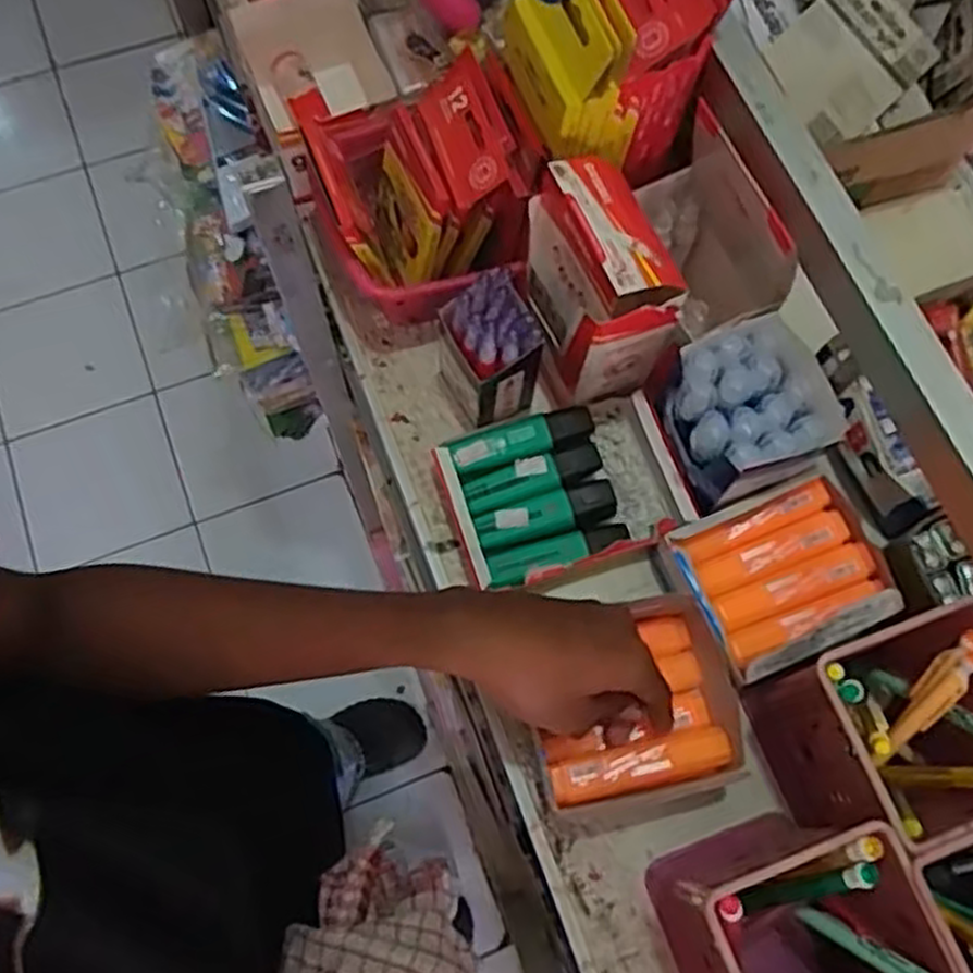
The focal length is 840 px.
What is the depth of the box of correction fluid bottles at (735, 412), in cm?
54.4
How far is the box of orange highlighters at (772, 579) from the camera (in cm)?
53.2
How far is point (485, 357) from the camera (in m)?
0.529
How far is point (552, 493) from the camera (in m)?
0.550
